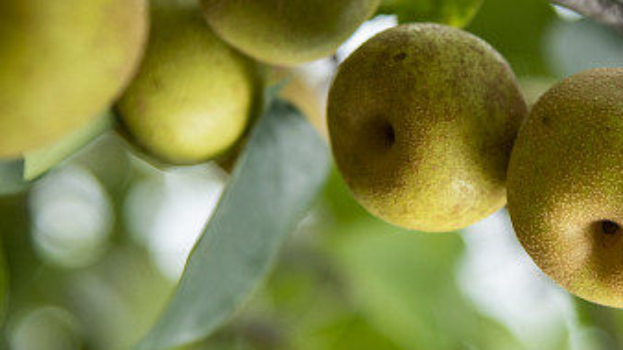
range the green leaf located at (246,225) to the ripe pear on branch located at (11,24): 4.7 inches
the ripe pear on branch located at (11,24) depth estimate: 9.8 inches
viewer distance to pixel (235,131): 14.5 inches
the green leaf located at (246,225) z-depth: 14.1 inches
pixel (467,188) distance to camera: 13.0 inches
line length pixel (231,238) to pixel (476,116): 2.9 inches
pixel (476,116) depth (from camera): 12.9 inches
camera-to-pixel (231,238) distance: 13.9 inches
